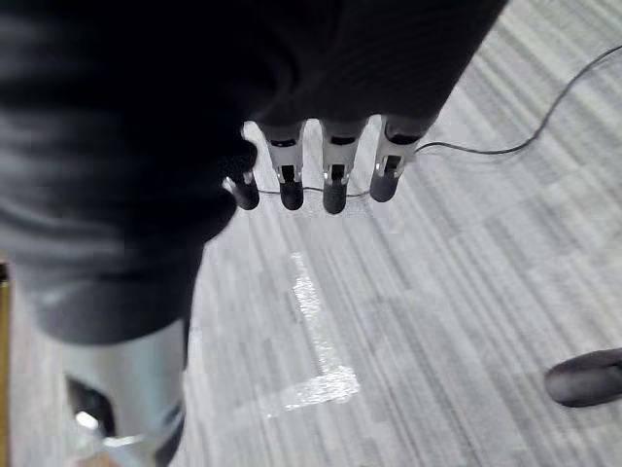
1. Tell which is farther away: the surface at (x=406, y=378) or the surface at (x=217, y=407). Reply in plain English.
It's the surface at (x=217, y=407).
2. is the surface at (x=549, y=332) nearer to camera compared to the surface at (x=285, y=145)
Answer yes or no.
no
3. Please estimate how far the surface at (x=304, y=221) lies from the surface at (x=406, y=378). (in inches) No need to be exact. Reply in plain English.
I'd say 17 inches.
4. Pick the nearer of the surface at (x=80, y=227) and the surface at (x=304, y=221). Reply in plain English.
The surface at (x=80, y=227).
